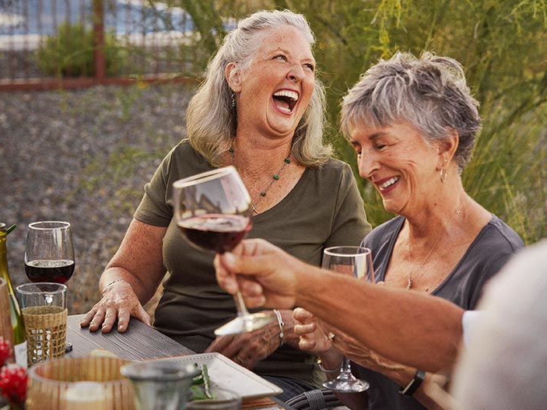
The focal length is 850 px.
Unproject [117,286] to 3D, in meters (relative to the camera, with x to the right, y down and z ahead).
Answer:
(-0.51, 0.27, 2.77)

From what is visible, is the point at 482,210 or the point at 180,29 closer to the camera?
the point at 482,210

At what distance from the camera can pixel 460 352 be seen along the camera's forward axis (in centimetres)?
187

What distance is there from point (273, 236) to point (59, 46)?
663 cm

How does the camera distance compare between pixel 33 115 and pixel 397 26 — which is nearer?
pixel 397 26

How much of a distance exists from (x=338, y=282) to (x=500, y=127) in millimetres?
2723

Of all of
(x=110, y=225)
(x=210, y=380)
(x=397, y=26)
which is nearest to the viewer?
(x=210, y=380)

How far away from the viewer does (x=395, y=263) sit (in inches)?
99.7

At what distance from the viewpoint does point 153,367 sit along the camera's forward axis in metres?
1.33

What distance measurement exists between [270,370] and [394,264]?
0.55m

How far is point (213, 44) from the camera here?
14.9 feet

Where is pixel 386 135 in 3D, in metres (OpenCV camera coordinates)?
(0.31, -0.19, 2.34)

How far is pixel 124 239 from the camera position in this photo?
10.2 ft

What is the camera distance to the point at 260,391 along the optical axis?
1.85m

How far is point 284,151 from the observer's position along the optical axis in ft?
10.2

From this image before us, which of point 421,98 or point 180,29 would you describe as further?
point 180,29

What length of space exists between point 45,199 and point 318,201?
4826mm

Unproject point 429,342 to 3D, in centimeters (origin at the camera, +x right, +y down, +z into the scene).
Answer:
(34, 30, 188)

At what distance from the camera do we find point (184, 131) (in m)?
8.59

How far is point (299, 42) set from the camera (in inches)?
121

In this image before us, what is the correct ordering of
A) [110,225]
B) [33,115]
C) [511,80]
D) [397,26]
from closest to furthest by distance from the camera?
[397,26], [511,80], [110,225], [33,115]

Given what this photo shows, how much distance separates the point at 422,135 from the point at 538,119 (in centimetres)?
244

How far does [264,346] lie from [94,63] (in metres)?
8.07
